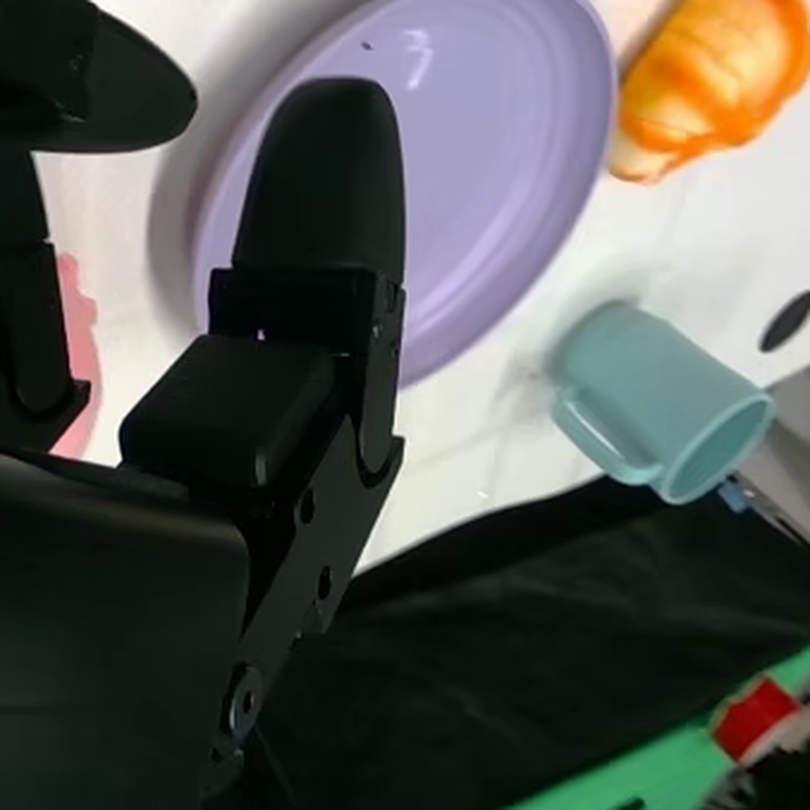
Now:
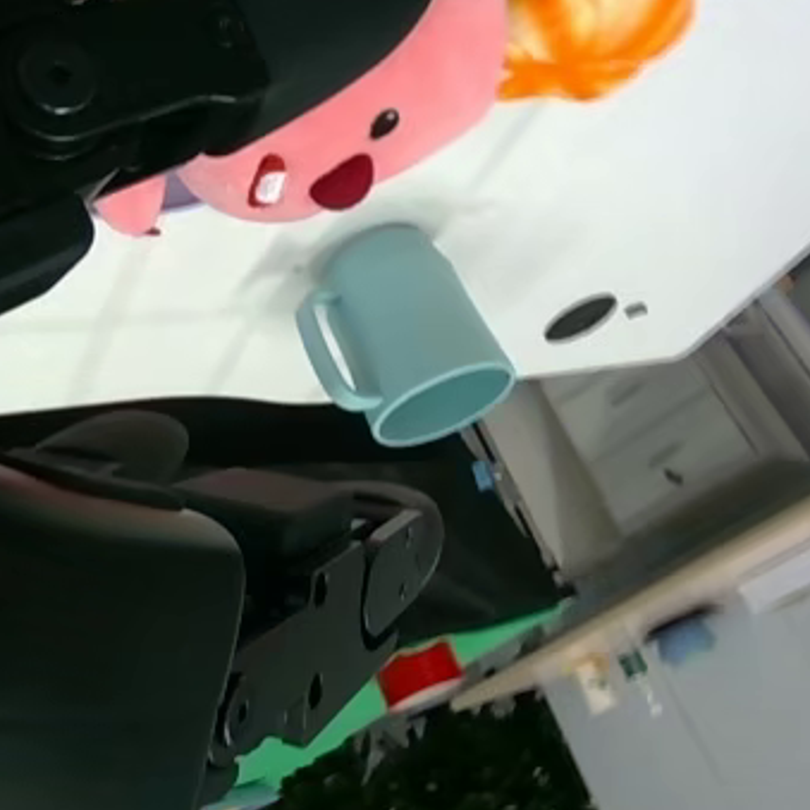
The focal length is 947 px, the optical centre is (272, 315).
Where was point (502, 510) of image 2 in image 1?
[768, 525]
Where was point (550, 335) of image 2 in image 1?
[765, 346]
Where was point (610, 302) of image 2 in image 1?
out of view
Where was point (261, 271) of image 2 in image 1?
[504, 388]
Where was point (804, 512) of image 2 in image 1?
out of view
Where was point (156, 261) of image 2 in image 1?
[418, 416]
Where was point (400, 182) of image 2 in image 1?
[596, 270]
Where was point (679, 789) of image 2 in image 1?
out of view
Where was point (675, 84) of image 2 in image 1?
[809, 95]
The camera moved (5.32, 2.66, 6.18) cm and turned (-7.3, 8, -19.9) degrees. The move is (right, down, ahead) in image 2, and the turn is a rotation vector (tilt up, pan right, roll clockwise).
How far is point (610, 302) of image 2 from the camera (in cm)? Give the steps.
Match in image 1: out of view, so can't triangulate
Depth by eye ≈ 69.3 cm
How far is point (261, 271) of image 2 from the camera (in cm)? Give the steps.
Match in image 1: (504, 388)
Lens distortion: small
Corrected for the turn = (504, 388) rotated by (7.3, -8, 19.9) degrees = (352, 319)
Shift in x = 352 − 261 = 91 px
Pixels from centre = 352 − 272 = 80 px
Depth = (focal length × move right − pixels from centre × move ahead) / shift = (947 × 5.32 − 80 × 6.18) / 91 = (5038.04 − 494.4) / 91 = 4543.64 / 91 = 49.9 cm
